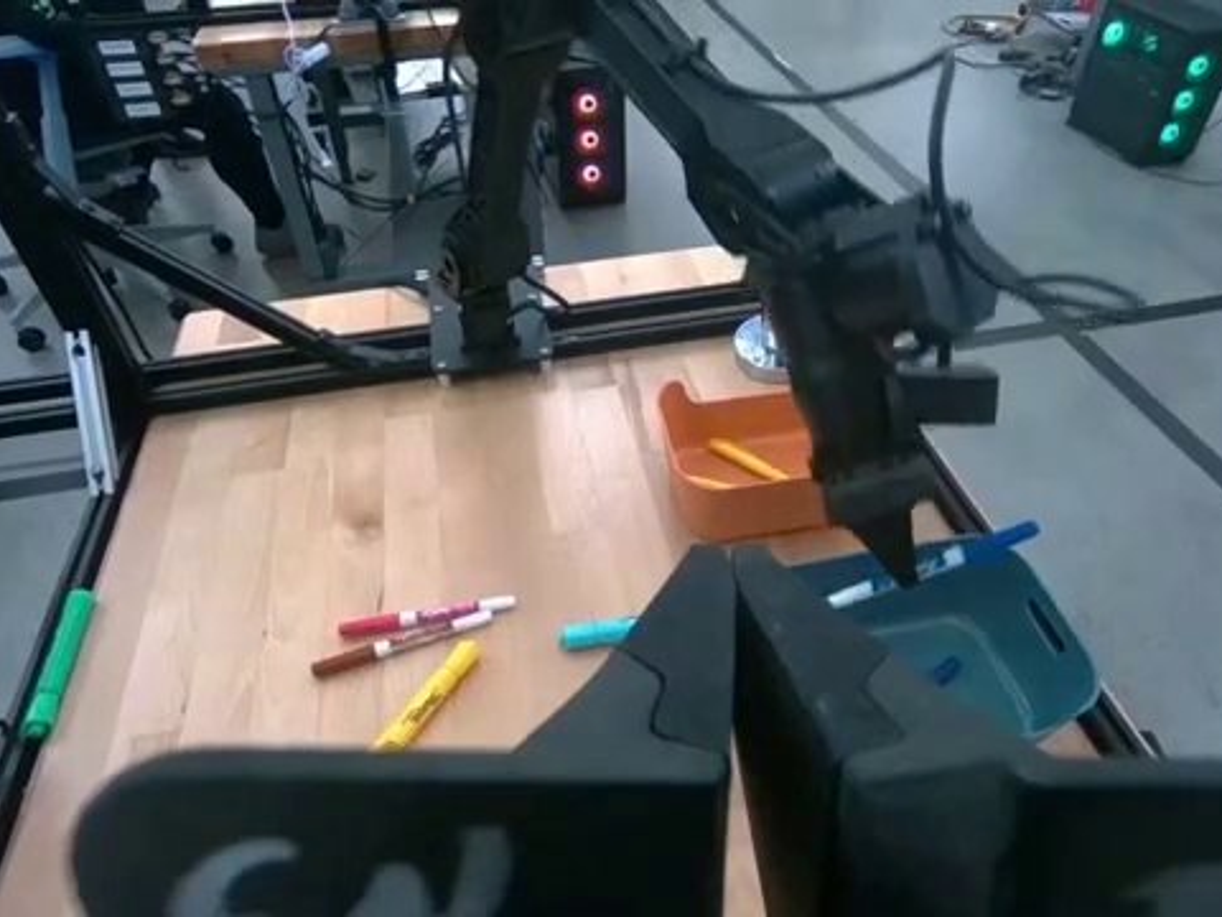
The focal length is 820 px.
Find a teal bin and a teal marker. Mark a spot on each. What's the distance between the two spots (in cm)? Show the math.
Teal bin: at (981, 615), depth ≈ 60.2 cm
Teal marker: at (42, 717), depth ≈ 56.4 cm
Offset in the image plane ≈ 67.0 cm
Depth offset = 60.2 − 56.4 = 3.8 cm
Straight-line distance = √(offset in the image plane² + depth offset²) = √(67.0² + 3.8²) = 67.1 cm
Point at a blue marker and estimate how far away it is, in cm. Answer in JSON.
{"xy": [996, 543], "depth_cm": 58.3}
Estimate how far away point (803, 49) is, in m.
4.04
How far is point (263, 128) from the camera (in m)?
1.85
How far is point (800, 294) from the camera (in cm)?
46.5
